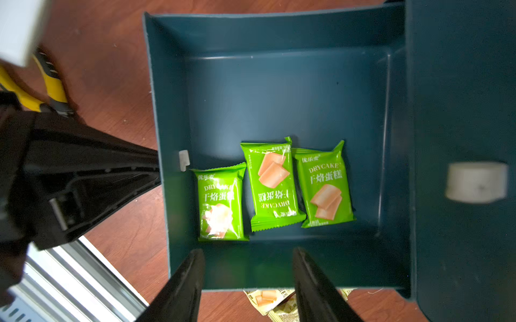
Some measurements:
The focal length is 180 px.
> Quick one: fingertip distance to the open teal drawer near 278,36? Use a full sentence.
The gap from the gripper tips to the open teal drawer near 278,36 is around 15.7 cm.
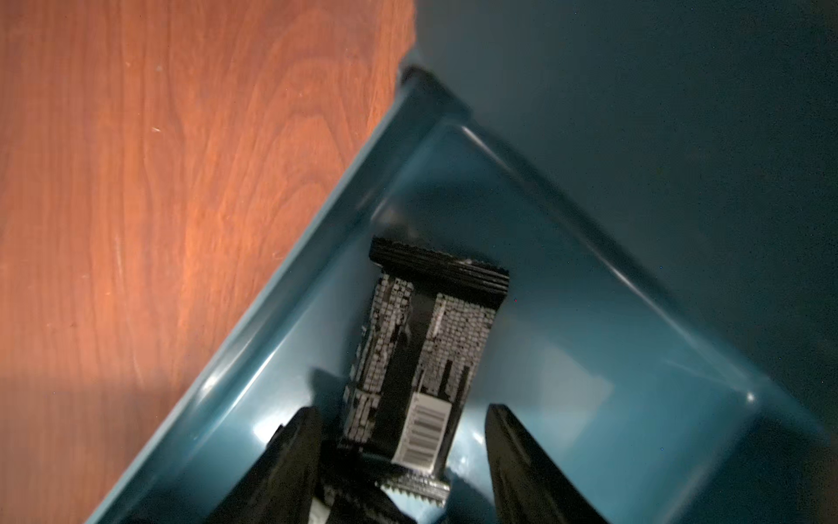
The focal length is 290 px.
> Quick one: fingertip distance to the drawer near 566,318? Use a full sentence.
The gap from the gripper tips to the drawer near 566,318 is around 7.9 cm.
